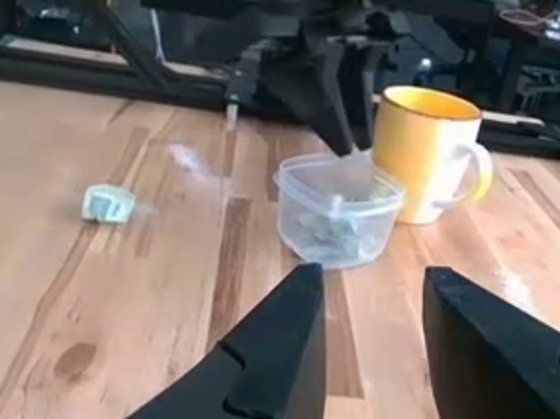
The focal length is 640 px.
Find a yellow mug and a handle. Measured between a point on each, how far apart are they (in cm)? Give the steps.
Yellow mug: at (425, 147), depth: about 51.0 cm
Handle: at (482, 161), depth: about 51.0 cm
Offset across the image: about 4.7 cm
Depth offset = 51.0 - 51.0 = 0.0 cm
Total distance = sqrt(offset across the image^2 + depth offset^2) = sqrt(4.7^2 + 0.0^2) = 4.7 cm
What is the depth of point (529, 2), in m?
2.962
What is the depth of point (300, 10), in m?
0.395
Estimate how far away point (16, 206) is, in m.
0.461
